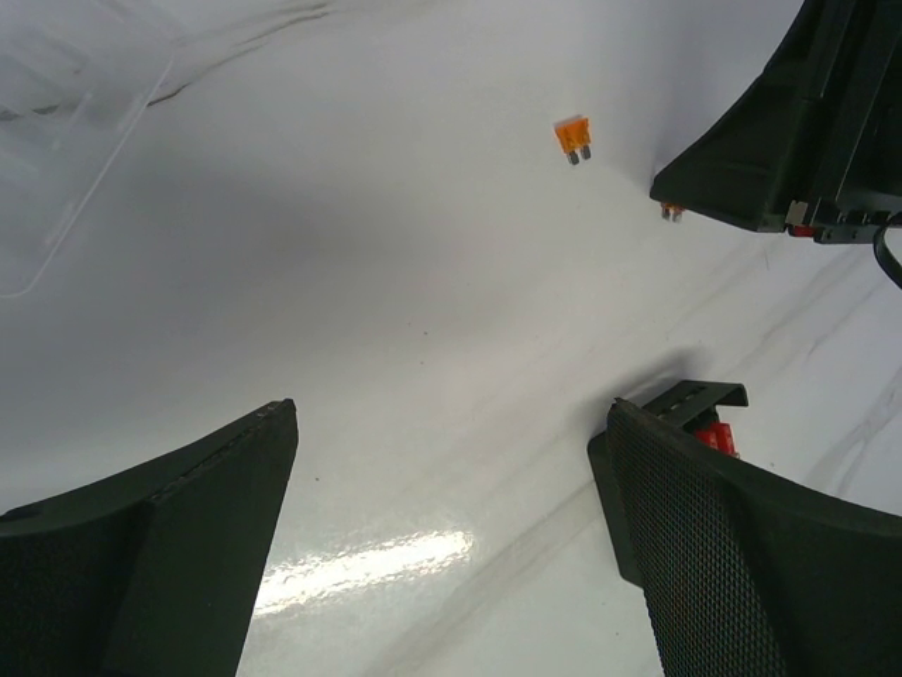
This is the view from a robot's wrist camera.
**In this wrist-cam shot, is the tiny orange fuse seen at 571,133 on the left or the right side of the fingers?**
right

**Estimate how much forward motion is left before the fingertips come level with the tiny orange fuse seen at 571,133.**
roughly 165 mm

